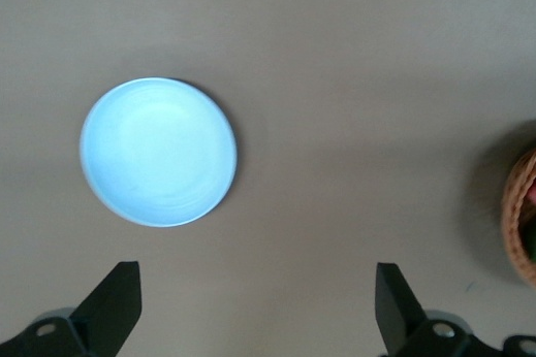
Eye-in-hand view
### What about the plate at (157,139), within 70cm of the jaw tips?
yes

